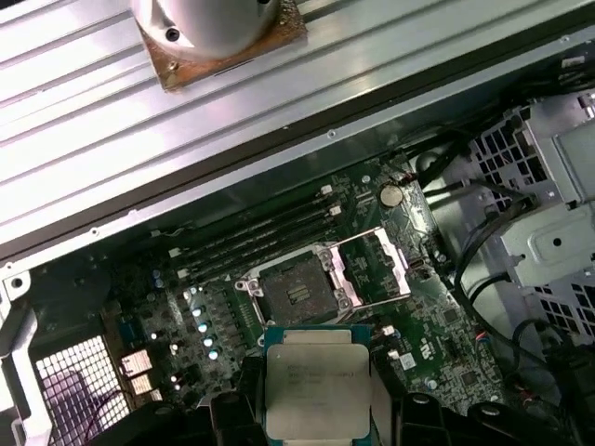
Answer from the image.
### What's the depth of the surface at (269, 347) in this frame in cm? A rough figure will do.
15 centimeters.

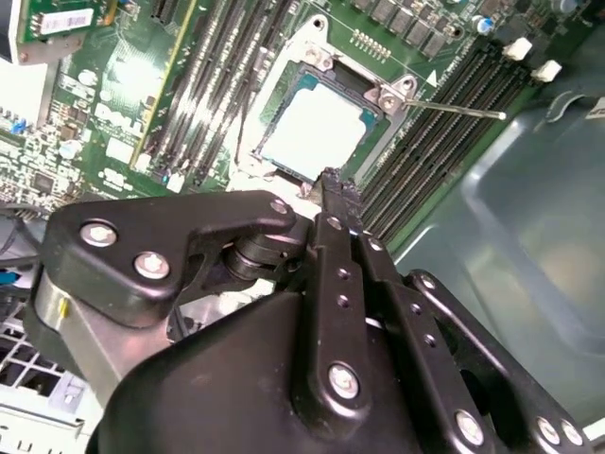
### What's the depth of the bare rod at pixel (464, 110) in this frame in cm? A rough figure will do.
15 centimeters.

